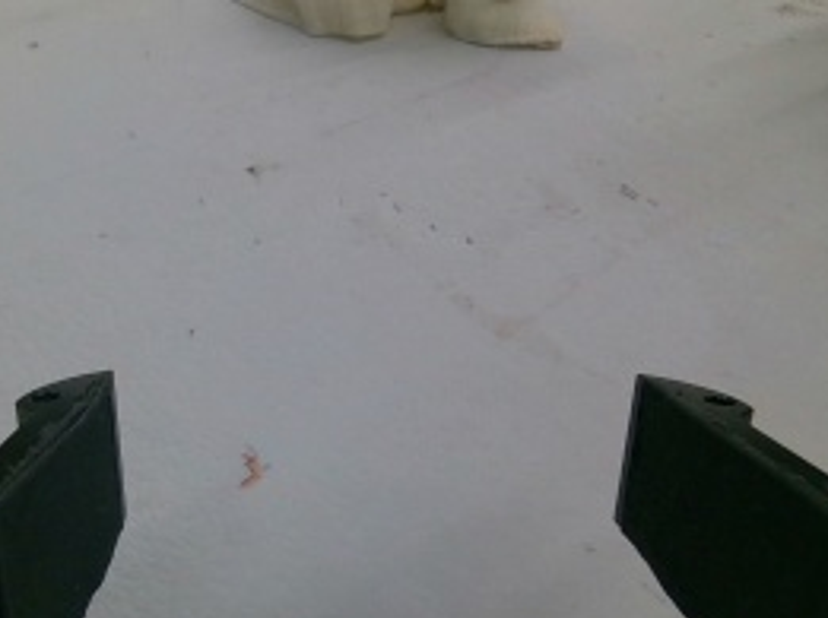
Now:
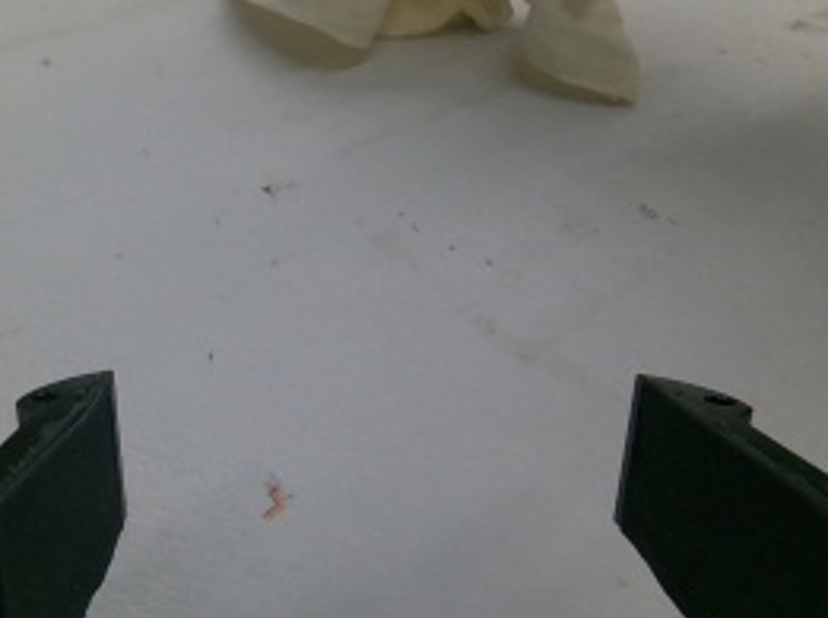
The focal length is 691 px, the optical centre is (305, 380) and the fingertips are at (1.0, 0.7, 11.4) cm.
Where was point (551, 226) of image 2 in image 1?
[531, 206]
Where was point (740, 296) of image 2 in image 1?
[720, 275]
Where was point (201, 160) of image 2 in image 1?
[186, 141]
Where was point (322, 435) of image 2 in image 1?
[300, 409]
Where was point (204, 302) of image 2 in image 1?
[186, 280]
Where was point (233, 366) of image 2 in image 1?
[214, 341]
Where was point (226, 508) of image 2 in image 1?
[205, 477]
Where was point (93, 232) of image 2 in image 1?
[78, 212]
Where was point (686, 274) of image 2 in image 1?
[665, 253]
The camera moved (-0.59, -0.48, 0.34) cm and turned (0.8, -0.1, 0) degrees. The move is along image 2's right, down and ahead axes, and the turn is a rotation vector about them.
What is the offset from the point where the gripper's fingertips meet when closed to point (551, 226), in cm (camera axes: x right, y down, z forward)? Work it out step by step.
Match in image 1: (531, 206)
Lens distortion: small
With the camera's turn undone = (531, 206) rotated by (-0.8, 0.1, 0) degrees = (532, 216)
Parallax in x = 532 - 551 = -19 px
Pixels from centre = 532 - 305 = 227 px
Depth = (focal length * move right - pixels from centre * move ahead) / parallax = (691 * (-0.59) - 227 * 0.34) / (-19) = (-407.69 - 77.18) / (-19) = -484.87 / (-19) = 25.5 cm
Right of the camera = (x - centre x) * depth / focal length = (551 - 305) * 25.5 / 691 = 9.1 cm
Down from the camera = (y - centre y) * depth / focal length = (226 - 380) * 25.5 / 691 = -5.7 cm
From the fingertips = (right, down, depth) - fingertips = (9.1, -5.7, 25.5) - (1.0, 0.7, 11.4) = (8.1, -6.4, 14.1) cm
Between the fingers? no
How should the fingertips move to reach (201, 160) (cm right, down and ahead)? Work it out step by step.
Match in image 1: (186, 141)
Lens distortion: small
With the camera's turn undone = (186, 141) rotated by (-0.8, 0.1, 0) degrees = (188, 152)
Parallax in x = 188 - 201 = -13 px
Pixels from centre = 188 - 305 = -117 px
Depth = (focal length * move right - pixels from centre * move ahead) / parallax = (691 * (-0.59) - (-117) * 0.34) / (-13) = (-407.69 - (-39.78)) / (-13) = -367.91 / (-13) = 28.3 cm
Right of the camera = (x - centre x) * depth / focal length = (201 - 305) * 28.3 / 691 = -4.3 cm
Down from the camera = (y - centre y) * depth / focal length = (160 - 380) * 28.3 / 691 = -9.0 cm
From the fingertips = (right, down, depth) - fingertips = (-4.3, -9.0, 28.3) - (1.0, 0.7, 11.4) = (-5.3, -9.7, 16.9) cm
Between the fingers? no
